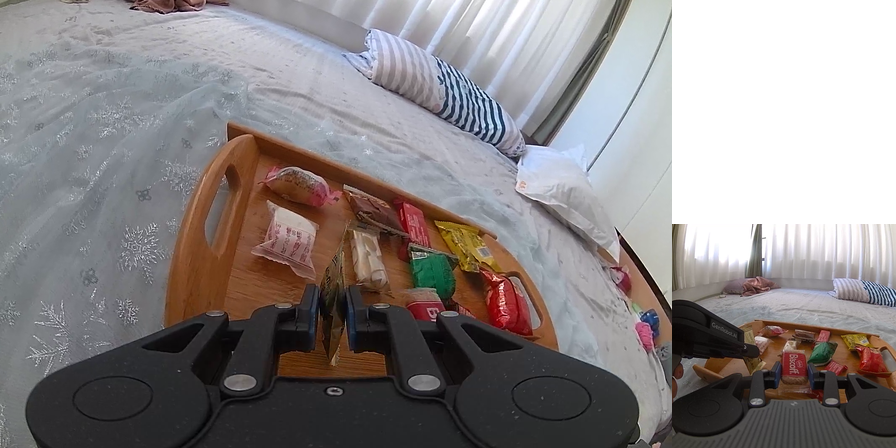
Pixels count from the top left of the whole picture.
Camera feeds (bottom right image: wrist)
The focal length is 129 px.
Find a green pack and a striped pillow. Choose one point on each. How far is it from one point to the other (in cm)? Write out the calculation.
Green pack: at (822, 353), depth ~ 22.5 cm
Striped pillow: at (870, 292), depth ~ 102.7 cm
Gap in the image plane ~ 79.2 cm
Depth gap = 102.7 - 22.5 = 80.2 cm
Straight-line distance = sqrt(gap in the image plane**2 + depth gap**2) = sqrt(79.2**2 + 80.2**2) = 112.7 cm
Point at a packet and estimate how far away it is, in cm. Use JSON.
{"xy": [752, 361], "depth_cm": 17.8}
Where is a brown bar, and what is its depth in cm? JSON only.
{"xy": [804, 334], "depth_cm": 29.9}
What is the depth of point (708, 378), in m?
0.161
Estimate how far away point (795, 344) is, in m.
0.267
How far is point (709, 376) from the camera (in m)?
0.159
